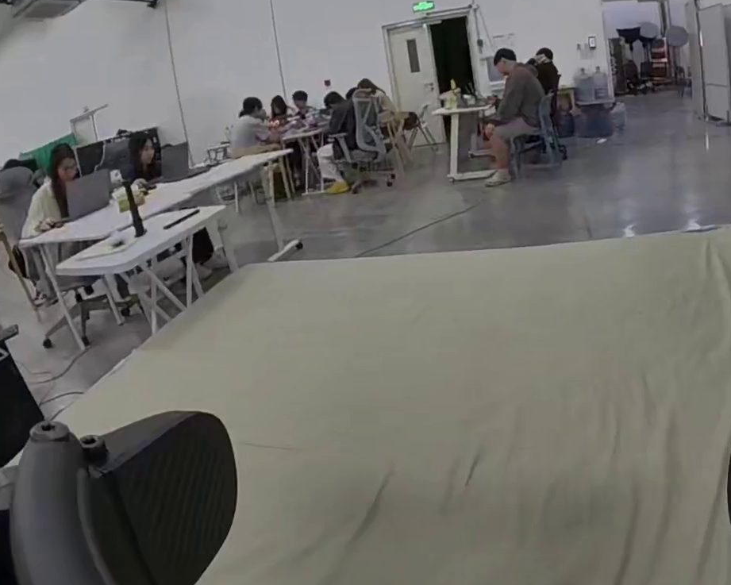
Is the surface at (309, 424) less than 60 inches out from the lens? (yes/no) yes
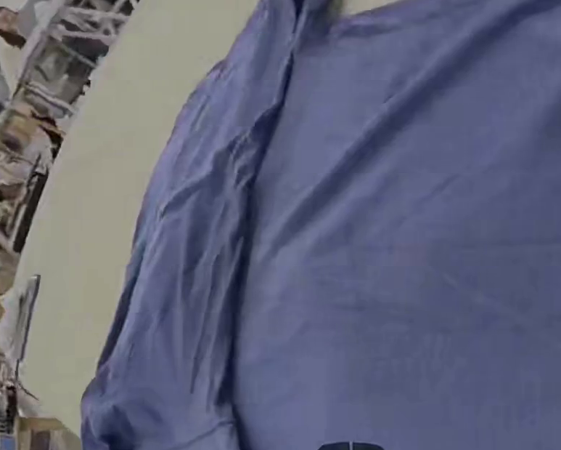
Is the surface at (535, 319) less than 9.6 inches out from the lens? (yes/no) yes
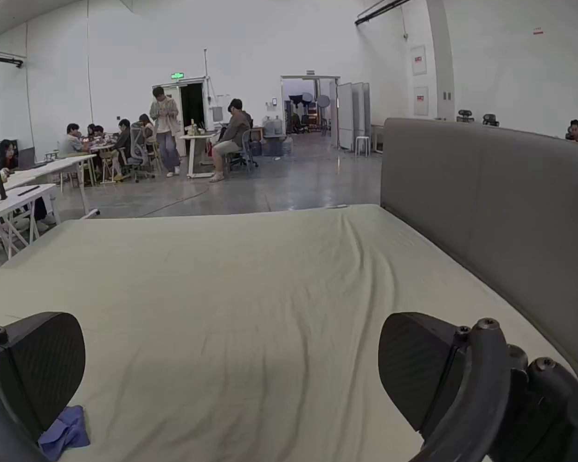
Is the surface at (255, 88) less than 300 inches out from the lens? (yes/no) yes
